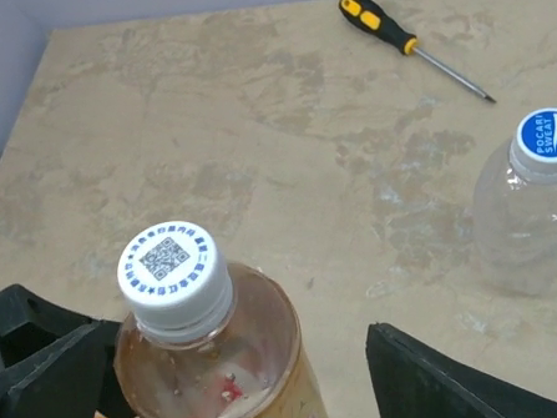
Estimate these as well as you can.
Query: Could you figure out which of pixel (x=117, y=363) and pixel (x=477, y=236) is farther away?
Result: pixel (x=477, y=236)
Query: Could you figure out which of pixel (x=259, y=160) and pixel (x=492, y=256) is farther away?
Result: pixel (x=259, y=160)
Query: Could you figure out which of pixel (x=187, y=411) and pixel (x=325, y=192) is farther away?
Result: pixel (x=325, y=192)
Query: How much distance lies between pixel (x=405, y=258) and pixel (x=477, y=236), point to point? Report lengths in inches.
Result: 4.5
Query: Could you estimate how far pixel (x=405, y=258) is from the camera? Report lengths in inches.
Result: 18.9
